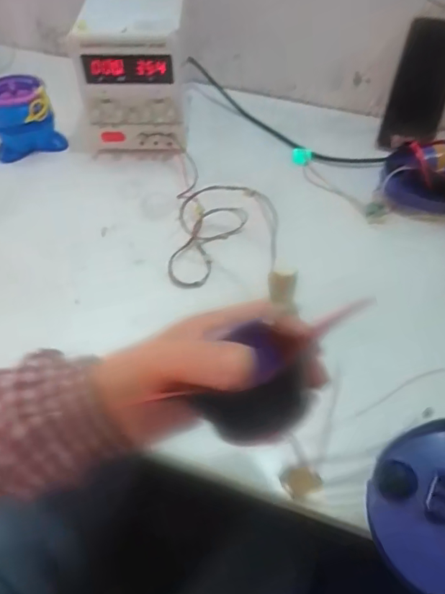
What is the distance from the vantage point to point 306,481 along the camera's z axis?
32.9 centimetres

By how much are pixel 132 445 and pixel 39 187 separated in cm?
45.8

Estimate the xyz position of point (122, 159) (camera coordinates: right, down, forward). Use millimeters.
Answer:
(-138, -189, 655)

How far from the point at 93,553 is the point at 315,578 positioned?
30.6cm

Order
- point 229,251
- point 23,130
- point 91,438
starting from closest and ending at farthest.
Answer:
point 91,438 < point 229,251 < point 23,130

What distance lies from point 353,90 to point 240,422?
0.64m

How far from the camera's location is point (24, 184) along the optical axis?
24.51 inches

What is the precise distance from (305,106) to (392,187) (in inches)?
9.18

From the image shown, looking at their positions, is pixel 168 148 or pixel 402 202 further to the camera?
pixel 168 148

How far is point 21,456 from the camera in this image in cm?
26.6

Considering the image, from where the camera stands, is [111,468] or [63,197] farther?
[111,468]

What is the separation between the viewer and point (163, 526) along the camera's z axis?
67.4 centimetres

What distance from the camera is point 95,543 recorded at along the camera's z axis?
647 mm

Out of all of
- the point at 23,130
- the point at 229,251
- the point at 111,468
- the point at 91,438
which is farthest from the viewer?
the point at 111,468

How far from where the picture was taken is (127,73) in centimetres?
58.0

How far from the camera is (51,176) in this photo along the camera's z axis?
63.5 cm

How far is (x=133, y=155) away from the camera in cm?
65.6

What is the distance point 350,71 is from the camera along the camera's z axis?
0.72 meters

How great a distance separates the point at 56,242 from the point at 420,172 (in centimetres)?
44.5

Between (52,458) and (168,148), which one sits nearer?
(52,458)

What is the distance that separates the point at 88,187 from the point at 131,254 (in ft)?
0.47

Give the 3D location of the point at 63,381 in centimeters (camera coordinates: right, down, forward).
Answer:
(-9.1, 4.8, 26.7)

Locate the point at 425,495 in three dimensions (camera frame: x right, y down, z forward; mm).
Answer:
(127, 124, 290)
